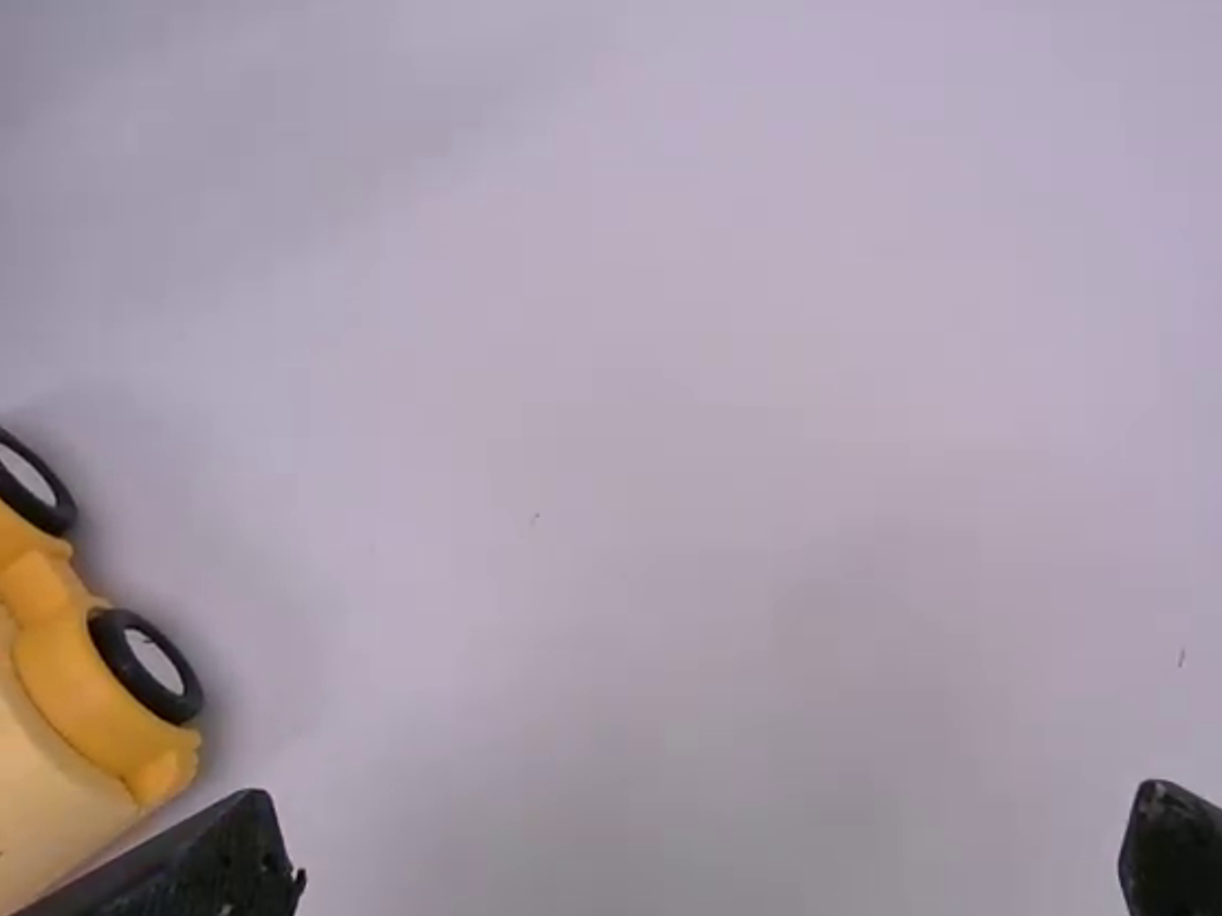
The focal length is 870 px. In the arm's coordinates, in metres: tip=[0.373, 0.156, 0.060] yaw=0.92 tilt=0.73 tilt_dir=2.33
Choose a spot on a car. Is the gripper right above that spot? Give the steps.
Car: pixel (97, 696)
Where the gripper would land: (646, 794)
Gap right in the image ≈ -0.100 m
Gap up in the image ≈ 0.018 m
Image right, in the arm's axes = (cos(yaw), sin(yaw)) = (cos(0.92), sin(0.92)) = (0.606, 0.796)
Image up, in the arm's axes = (-sin(yaw), cos(yaw)) = (-0.796, 0.606)
Move = gap right * image right + gap up * image up = -0.100 * (0.606, 0.796) + 0.018 * (-0.796, 0.606) = (-0.075, -0.069) m
New position = tip + move = (0.373, 0.156) + (-0.075, -0.069) = (0.298, 0.087) m
Length of the move = sqrt((-0.075)^2 + (-0.069)^2) = 0.102 m
Lined up (within 0.02 m)? 0.102 >= 0.02, so no
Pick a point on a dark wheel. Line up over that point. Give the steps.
Dark wheel: pixel (142, 657)
Where the gripper would land: (646, 794)
Gap right in the image ≈ -0.100 m
Gap up in the image ≈ 0.027 m
Image right, in the arm's axes = (cos(yaw), sin(yaw)) = (cos(0.92), sin(0.92)) = (0.606, 0.796)
Image up, in the arm's axes = (-sin(yaw), cos(yaw)) = (-0.796, 0.606)
Move = gap right * image right + gap up * image up = -0.100 * (0.606, 0.796) + 0.027 * (-0.796, 0.606) = (-0.082, -0.063) m
New position = tip + move = (0.373, 0.156) + (-0.082, -0.063) = (0.291, 0.093) m
Length of the move = sqrt((-0.082)^2 + (-0.063)^2) = 0.103 m
Lined up before the move (within 0.02 m)? 0.103 >= 0.02, so no
